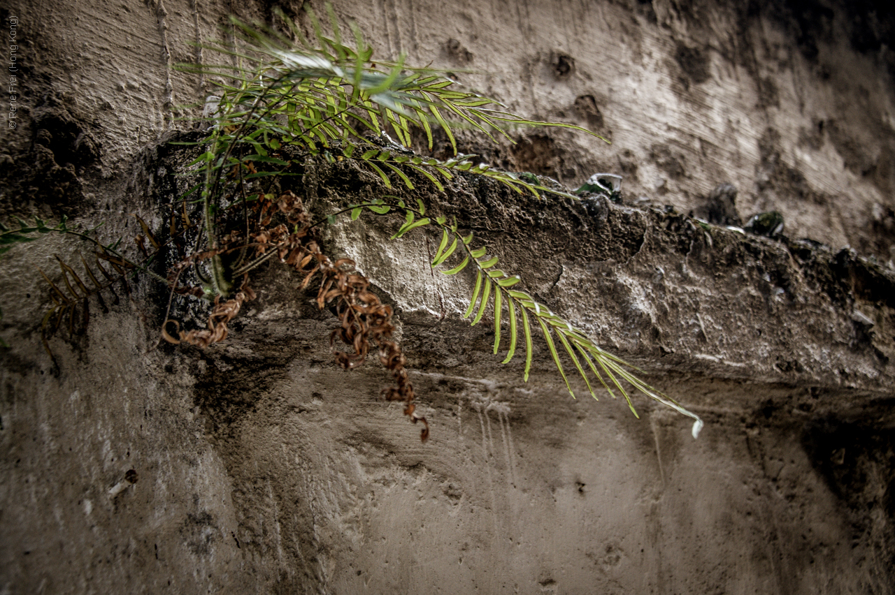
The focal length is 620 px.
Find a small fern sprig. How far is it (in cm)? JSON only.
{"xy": [527, 309], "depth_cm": 41.5}
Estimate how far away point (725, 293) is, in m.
0.527
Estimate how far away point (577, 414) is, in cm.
52.8
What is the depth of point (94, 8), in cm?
49.4
